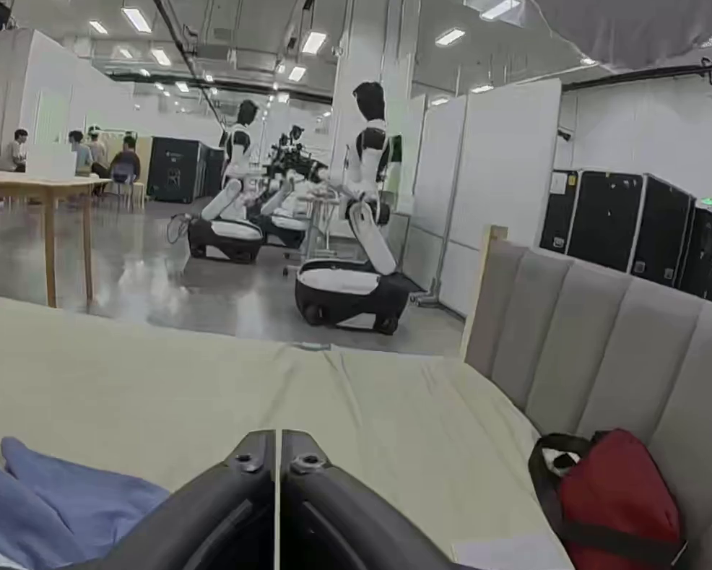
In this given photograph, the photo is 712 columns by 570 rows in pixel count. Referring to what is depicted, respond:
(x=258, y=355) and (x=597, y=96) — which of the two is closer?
(x=258, y=355)

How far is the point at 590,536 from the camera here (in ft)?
1.373

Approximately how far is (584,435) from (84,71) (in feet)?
29.391

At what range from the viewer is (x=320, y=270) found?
255.4cm

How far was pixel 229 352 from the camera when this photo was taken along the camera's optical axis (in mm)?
918

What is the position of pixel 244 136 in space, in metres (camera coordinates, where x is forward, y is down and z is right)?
(3.433, -1.349, -0.982)

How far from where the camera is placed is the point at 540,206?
241.3 centimetres

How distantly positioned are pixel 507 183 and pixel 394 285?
1089 millimetres

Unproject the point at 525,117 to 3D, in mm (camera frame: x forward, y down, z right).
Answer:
(2504, -1096, 1183)

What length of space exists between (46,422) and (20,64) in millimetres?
7258

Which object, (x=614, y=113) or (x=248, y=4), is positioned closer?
(x=614, y=113)

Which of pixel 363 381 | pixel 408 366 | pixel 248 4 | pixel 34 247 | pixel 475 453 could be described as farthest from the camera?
pixel 248 4

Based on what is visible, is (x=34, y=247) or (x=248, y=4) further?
(x=248, y=4)

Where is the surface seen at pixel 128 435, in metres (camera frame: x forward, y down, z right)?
(0.531, 0.237, -0.337)

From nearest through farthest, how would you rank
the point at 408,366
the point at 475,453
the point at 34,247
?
the point at 475,453 < the point at 408,366 < the point at 34,247

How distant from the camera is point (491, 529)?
19.20 inches

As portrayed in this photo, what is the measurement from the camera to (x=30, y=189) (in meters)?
1.360

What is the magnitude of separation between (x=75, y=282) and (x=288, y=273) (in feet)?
6.088

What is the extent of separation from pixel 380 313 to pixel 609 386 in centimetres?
193.3

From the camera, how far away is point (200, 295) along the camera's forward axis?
2711mm

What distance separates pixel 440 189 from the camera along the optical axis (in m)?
3.519

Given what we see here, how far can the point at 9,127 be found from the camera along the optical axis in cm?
460.7

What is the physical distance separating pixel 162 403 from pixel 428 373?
616 mm
